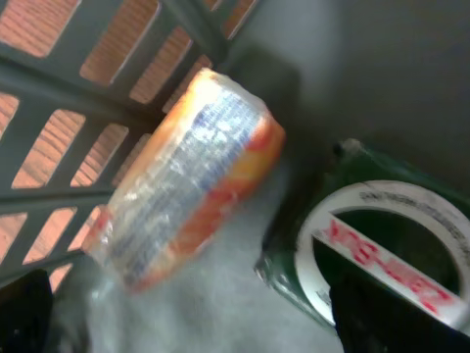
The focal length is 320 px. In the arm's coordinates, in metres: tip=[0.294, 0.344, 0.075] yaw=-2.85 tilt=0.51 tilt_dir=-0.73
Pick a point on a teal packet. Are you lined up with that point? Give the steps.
Teal packet: at (387, 228)
Where the gripper would land: (218, 248)
Offset right in the image ≈ 0.061 m
Offset up in the image ≈ 0.017 m
Image right, in the arm's axes = (cos(yaw), sin(yaw)) = (cos(-2.85), sin(-2.85)) = (-0.958, -0.287)
Image up, in the arm's axes = (-sin(yaw), cos(yaw)) = (0.287, -0.958)
Move = offset right × image right + offset up × image up = 0.061 × (-0.958, -0.287) + 0.017 × (0.287, -0.958) = (-0.054, -0.034) m
Goal = tip + move = (0.294, 0.344) + (-0.054, -0.034) = (0.240, 0.310) m
Distance to move = √((-0.054)² + (-0.034)²) = 0.064 m
Lined up (within 0.02 m)? 0.064 ≥ 0.02, so no
